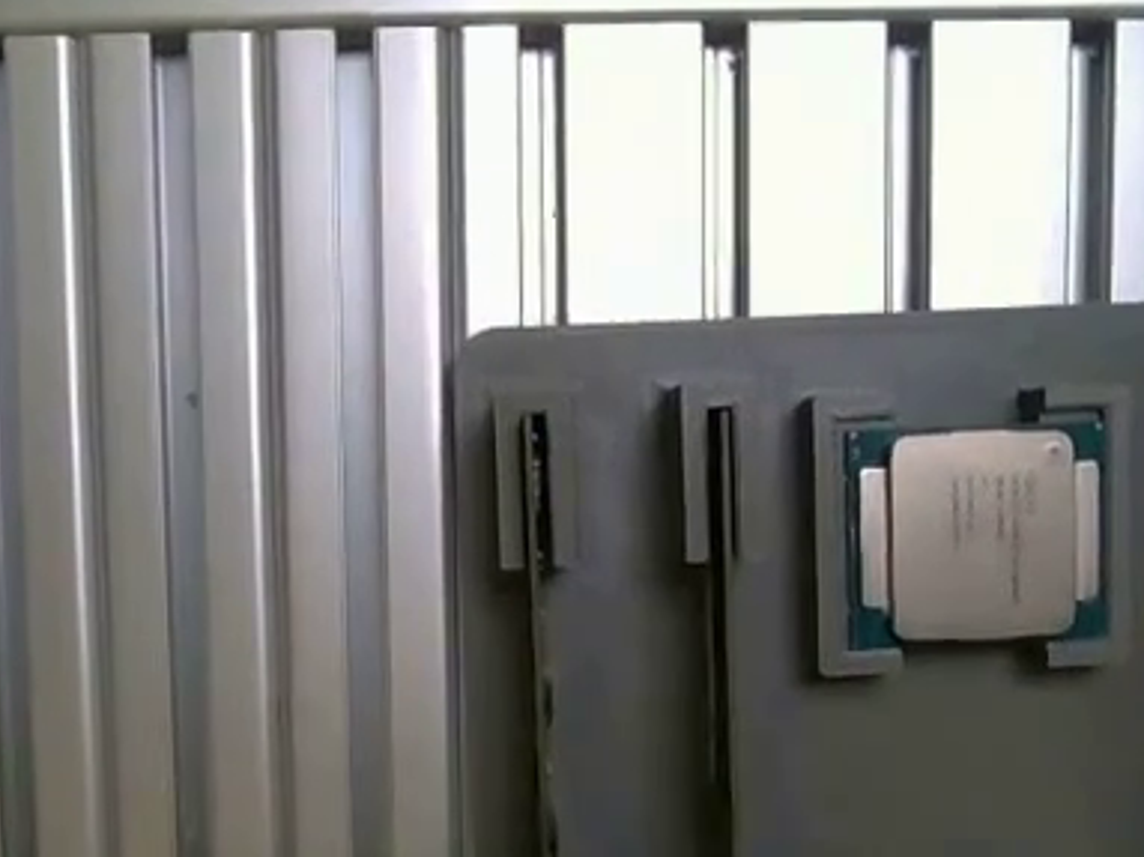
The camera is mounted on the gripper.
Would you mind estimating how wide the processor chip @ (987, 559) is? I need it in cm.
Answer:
Best guess: 3.8 cm.
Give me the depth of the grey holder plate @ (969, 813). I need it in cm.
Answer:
About 25.4 cm.
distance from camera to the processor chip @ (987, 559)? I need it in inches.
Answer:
Around 9.3 in.
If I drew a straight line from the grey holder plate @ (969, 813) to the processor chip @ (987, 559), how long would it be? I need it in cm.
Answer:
Looks like 5.8 cm.
